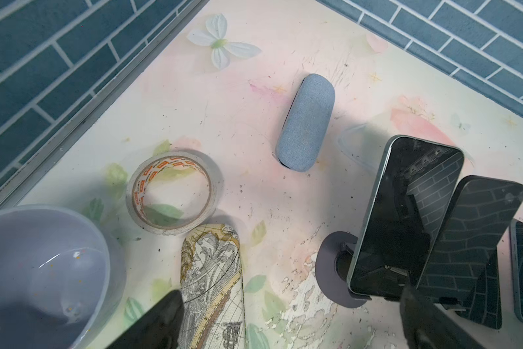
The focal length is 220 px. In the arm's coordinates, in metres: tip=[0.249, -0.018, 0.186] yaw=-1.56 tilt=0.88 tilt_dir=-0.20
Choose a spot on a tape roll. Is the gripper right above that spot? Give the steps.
Tape roll: pixel (175, 161)
Going straight down, the gripper lands at: (248, 280)
Error right in the picture ≈ -0.098 m
Error up in the picture ≈ 0.126 m
Picture right, in the arm's axes = (cos(yaw), sin(yaw)) = (cos(-1.56), sin(-1.56)) = (0.011, -1.000)
Picture up, in the arm's axes = (-sin(yaw), cos(yaw)) = (1.000, 0.011)
Move = error right × picture right + error up × picture up = -0.098 × (0.011, -1.000) + 0.126 × (1.000, 0.011) = (0.125, 0.099) m
Goal = tip + move = (0.249, -0.018) + (0.125, 0.099) = (0.374, 0.081) m
Length of the move = √(0.125² + 0.099²) = 0.159 m
Lined up (within 0.02 m)? 0.159 ≥ 0.02, so no
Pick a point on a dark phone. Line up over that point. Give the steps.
Dark phone: pixel (485, 203)
Going straight down, the gripper lands at: (248, 280)
Error right in the picture ≈ 0.212 m
Error up in the picture ≈ 0.064 m
Picture right, in the arm's axes = (cos(yaw), sin(yaw)) = (cos(-1.56), sin(-1.56)) = (0.011, -1.000)
Picture up, in the arm's axes = (-sin(yaw), cos(yaw)) = (1.000, 0.011)
Move = error right × picture right + error up × picture up = 0.212 × (0.011, -1.000) + 0.064 × (1.000, 0.011) = (0.066, -0.211) m
Goal = tip + move = (0.249, -0.018) + (0.066, -0.211) = (0.315, -0.229) m
Length of the move = √(0.066² + (-0.211)²) = 0.221 m
Lined up to begin with (within 0.02 m)? 0.221 ≥ 0.02, so no
